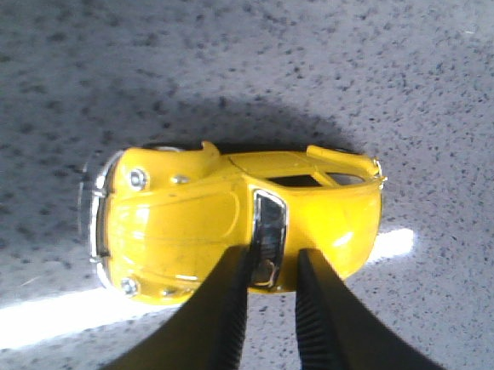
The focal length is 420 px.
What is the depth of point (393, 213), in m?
0.20
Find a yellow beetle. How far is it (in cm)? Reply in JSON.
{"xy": [171, 207], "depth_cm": 10.7}
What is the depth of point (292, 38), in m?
0.14
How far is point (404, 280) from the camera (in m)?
0.22
